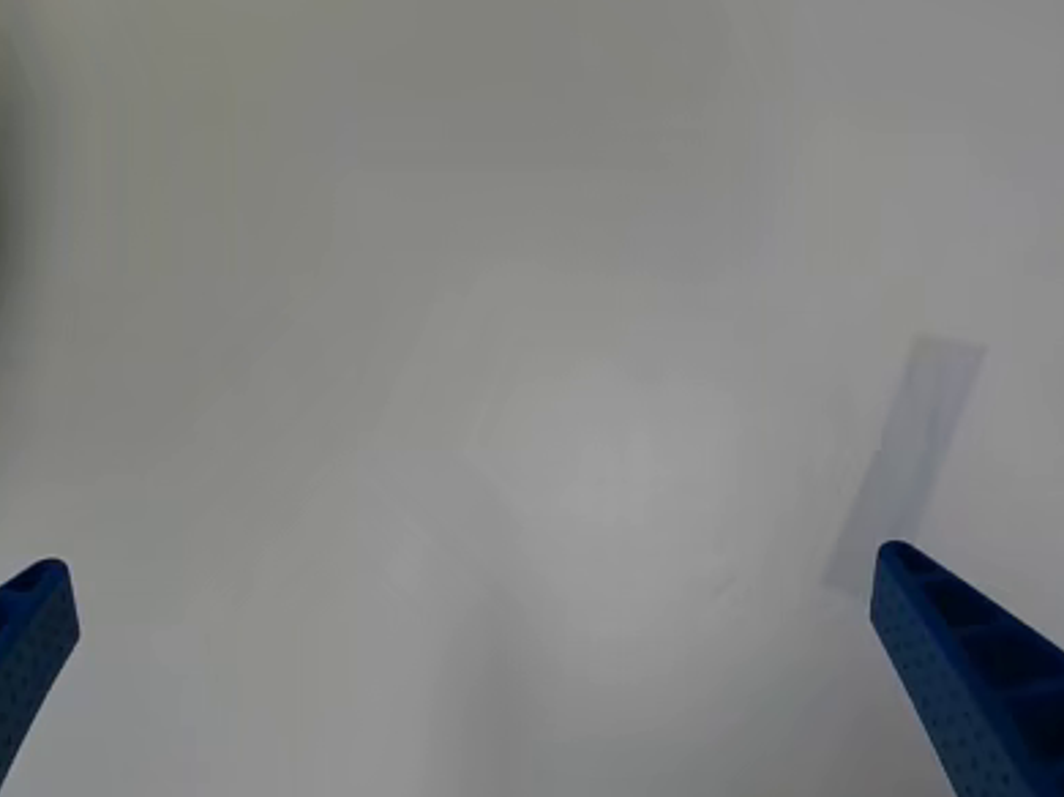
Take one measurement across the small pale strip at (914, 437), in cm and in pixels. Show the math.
Actual size: about 8.5 cm
Edges: (852, 596), (953, 340)
Size in pixels = sqrt((953 - 852)^2 + (596 - 340)^2) = 275 px
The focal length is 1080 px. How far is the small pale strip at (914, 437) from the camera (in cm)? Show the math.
Depth = focal length * actual size / size in pixels = 1080 * 8.5 / 275 = 33.4 cm
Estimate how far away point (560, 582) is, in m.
0.334
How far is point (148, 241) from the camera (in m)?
0.403
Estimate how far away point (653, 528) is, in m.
0.334
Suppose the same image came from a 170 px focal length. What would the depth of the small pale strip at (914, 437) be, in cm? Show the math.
Depth = focal length * actual size / size in pixels = 170 * 8.5 / 275 = 5.3 cm
